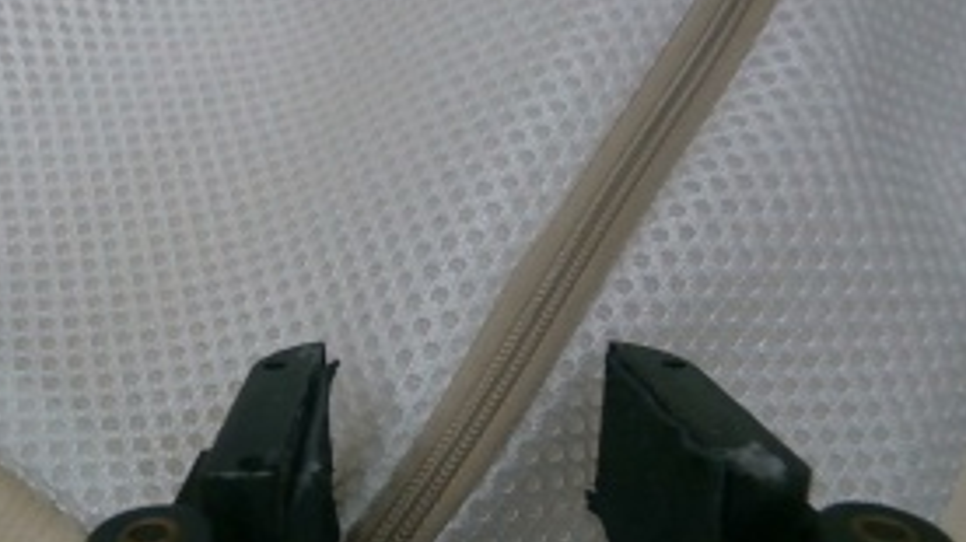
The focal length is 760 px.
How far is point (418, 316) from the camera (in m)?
0.107
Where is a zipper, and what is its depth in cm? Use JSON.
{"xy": [561, 271], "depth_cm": 10.6}
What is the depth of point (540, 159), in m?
0.117
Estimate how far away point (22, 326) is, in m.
0.114
